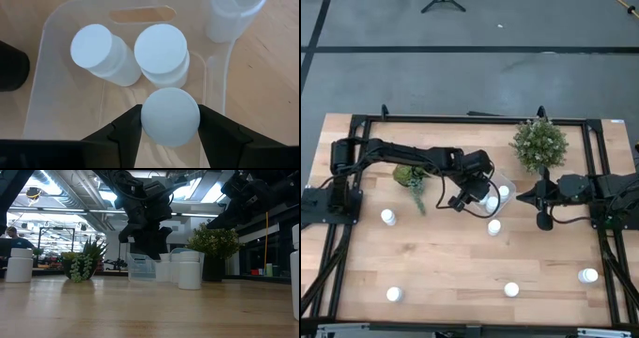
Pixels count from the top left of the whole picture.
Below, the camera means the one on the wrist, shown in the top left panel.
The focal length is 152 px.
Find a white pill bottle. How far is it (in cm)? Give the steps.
Position in the image: (170, 114)
Opposite edges: (149, 95), (191, 137)
Apparent size = sqrt((191 - 149)**2 + (137 - 95)**2) = 59 px
Real size ~ 3.6 cm
Depth = focal length * real size / apparent size = 152 * 3.6 / 59 = 9.3 cm
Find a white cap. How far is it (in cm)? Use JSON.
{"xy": [145, 118], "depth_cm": 9.5}
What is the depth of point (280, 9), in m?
0.153
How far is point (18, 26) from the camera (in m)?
0.237
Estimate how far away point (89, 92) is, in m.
0.189
